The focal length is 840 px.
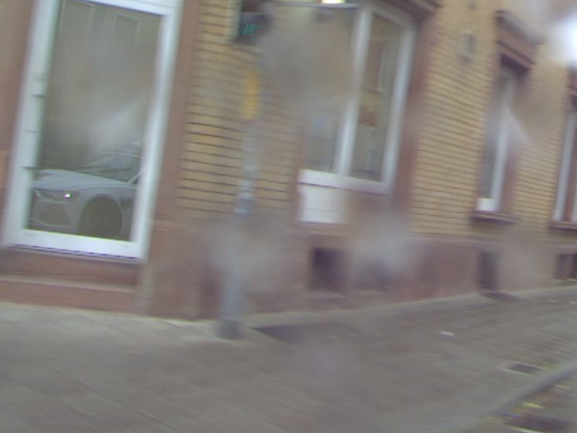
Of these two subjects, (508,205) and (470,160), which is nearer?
(470,160)

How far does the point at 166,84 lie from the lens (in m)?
7.81

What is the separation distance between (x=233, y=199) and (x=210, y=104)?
0.84 metres

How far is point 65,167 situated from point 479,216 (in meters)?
6.03

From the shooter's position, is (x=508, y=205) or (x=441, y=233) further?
(x=508, y=205)

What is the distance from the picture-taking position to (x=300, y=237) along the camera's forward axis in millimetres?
8500

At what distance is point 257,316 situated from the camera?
8077mm

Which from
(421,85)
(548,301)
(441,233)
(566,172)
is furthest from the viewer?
(566,172)

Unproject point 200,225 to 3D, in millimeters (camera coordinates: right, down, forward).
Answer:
(-715, 71, 7528)

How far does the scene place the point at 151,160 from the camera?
7.85 m

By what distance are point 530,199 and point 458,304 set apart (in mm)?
3297

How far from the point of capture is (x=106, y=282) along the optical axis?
7.67 meters

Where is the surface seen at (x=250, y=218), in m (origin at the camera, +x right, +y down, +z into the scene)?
(-0.28, 0.02, 7.17)

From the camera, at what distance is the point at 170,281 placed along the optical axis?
7.42 metres

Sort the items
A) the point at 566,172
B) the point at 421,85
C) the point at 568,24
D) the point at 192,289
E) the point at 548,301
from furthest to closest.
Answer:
the point at 566,172 → the point at 568,24 → the point at 548,301 → the point at 421,85 → the point at 192,289

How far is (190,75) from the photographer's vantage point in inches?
293

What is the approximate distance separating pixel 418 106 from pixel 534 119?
3.83m

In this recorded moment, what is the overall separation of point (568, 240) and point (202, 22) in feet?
33.0

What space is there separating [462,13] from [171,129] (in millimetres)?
4887

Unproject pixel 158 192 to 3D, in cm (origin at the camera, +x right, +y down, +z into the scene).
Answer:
(-105, -20, 749)

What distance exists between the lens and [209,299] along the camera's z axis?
751cm

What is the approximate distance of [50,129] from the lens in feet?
25.4

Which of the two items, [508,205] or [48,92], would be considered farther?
[508,205]
